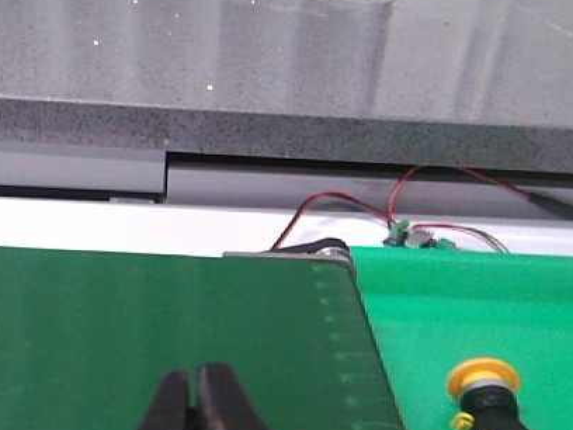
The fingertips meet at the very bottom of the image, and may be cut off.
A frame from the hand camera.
- Is the green tray @ <563, 318> leftwards compared to the claw? Write 1 for yes and 0 for no.
- 0
- Let me know the depth of the green tray @ <563, 318>.
- 452mm.
